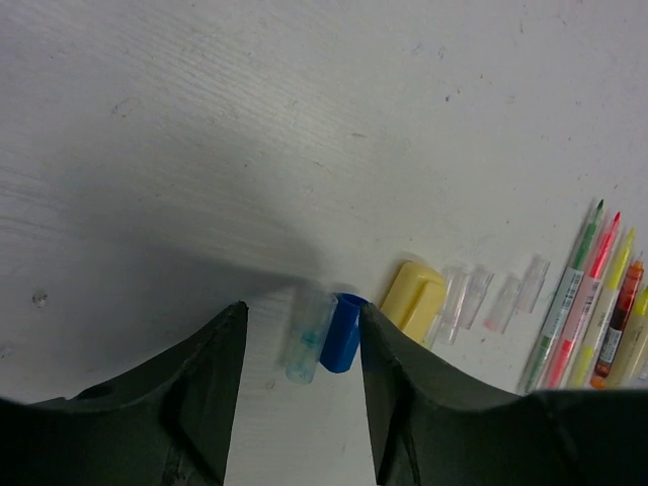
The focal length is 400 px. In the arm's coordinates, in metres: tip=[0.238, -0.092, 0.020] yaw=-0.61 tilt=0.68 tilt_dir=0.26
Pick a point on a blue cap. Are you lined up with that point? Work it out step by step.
Blue cap: at (341, 334)
Where the gripper would land, going straight down: (293, 296)
Error right in the picture: about 0.014 m
Error up in the picture: about -0.015 m
Picture right, in the arm's axes = (cos(yaw), sin(yaw)) = (cos(-0.61), sin(-0.61)) = (0.820, -0.573)
Picture up, in the arm's axes = (-sin(yaw), cos(yaw)) = (0.573, 0.820)
Move = error right * picture right + error up * picture up = 0.014 * (0.820, -0.573) + (-0.015) * (0.573, 0.820) = (0.003, -0.020) m
New position = tip + move = (0.238, -0.092) + (0.003, -0.020) = (0.241, -0.112) m
Distance to move = sqrt(0.003^2 + (-0.020)^2) = 0.02022 m
Lined up (within 0.02 m)? 0.02022 >= 0.02, so no
